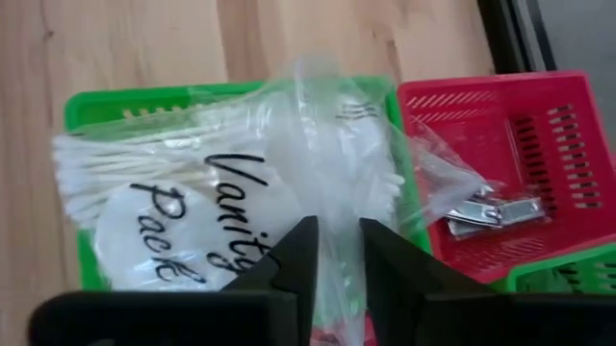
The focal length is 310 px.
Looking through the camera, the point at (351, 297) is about 11.1 centimeters away.
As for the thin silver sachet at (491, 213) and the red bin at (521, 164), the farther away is the red bin.
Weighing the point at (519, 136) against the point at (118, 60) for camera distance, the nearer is the point at (118, 60).
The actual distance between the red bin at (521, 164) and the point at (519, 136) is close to 2.3 centimeters.
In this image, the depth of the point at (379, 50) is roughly 24.2 centimeters.
